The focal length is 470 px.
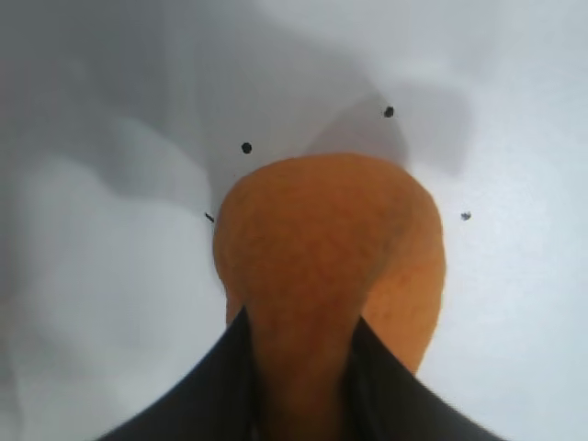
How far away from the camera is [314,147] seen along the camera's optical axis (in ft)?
0.499

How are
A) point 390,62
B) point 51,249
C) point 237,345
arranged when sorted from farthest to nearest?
point 51,249 → point 390,62 → point 237,345

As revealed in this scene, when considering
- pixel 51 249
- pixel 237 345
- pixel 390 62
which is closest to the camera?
pixel 237 345

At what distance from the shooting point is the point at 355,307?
0.098 metres

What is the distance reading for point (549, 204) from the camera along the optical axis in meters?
0.150

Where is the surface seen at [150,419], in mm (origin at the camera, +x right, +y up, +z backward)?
(-21, -30, -68)

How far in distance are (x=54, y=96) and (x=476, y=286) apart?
0.155 metres

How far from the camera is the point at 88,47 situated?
0.149 meters

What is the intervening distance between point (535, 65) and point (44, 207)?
16.8cm

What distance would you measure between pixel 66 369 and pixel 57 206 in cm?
7.3

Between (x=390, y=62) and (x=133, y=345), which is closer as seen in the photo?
(x=390, y=62)

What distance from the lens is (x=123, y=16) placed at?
14.4cm

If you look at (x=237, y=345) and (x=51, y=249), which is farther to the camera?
(x=51, y=249)

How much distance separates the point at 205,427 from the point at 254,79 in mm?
108

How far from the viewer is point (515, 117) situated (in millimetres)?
142

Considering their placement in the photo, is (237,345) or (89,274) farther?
(89,274)

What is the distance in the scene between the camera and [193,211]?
16.5cm

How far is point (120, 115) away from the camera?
6.13 inches

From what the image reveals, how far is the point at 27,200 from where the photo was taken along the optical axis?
0.171 metres

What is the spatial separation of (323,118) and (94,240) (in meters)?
0.096

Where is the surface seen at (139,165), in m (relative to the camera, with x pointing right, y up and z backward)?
(-0.054, 0.015, -0.162)

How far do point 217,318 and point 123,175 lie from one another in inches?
2.49

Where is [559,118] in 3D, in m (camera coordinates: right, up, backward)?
(0.078, 0.027, -0.141)
